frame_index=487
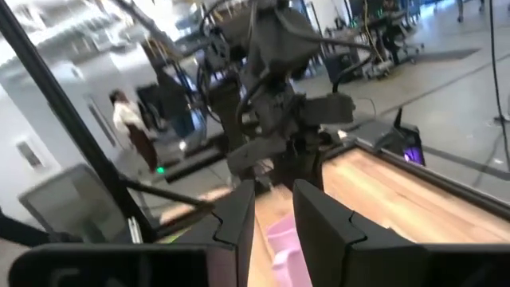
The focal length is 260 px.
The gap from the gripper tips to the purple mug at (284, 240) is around 15.1 centimeters.
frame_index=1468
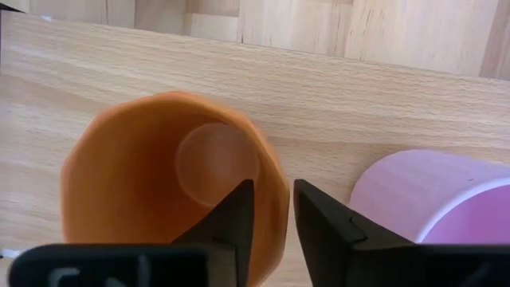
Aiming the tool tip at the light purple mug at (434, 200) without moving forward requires 6.2 centimeters right and 0.0 centimeters down.
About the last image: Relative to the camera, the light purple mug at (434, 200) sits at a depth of 10.1 centimeters.
